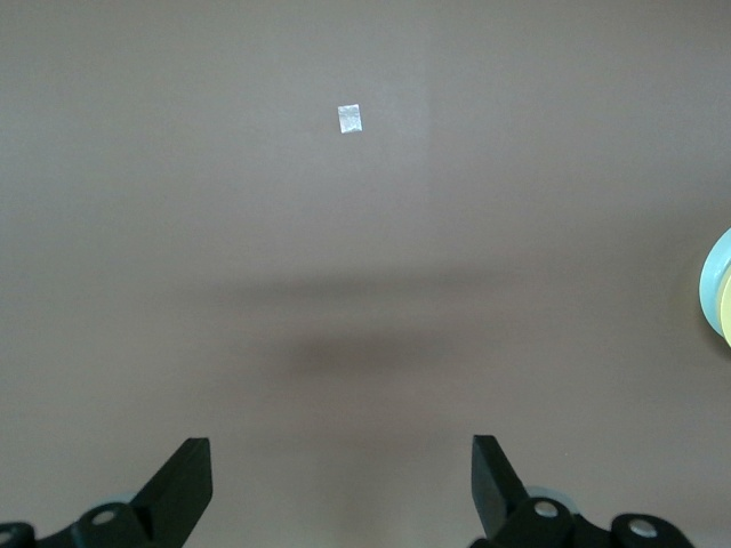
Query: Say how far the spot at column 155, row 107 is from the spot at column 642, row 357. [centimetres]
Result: 67.6 cm
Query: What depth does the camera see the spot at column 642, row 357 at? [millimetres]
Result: 576 mm
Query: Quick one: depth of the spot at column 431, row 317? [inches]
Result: 22.0 in
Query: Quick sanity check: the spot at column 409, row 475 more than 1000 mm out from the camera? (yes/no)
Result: no
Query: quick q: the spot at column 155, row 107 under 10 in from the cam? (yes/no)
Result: no
